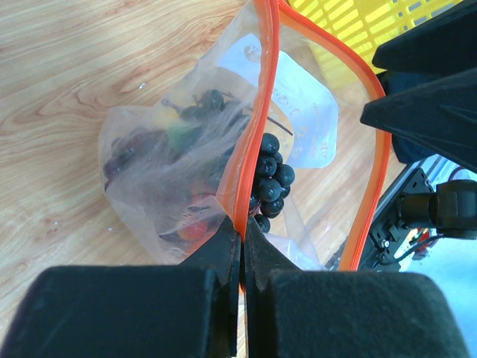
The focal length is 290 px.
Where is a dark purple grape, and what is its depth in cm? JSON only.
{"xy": [265, 169], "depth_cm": 22.1}
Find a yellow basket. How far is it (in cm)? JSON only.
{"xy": [363, 24], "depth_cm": 36.9}
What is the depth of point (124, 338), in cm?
2.9
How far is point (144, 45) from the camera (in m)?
0.347
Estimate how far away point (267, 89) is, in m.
0.119
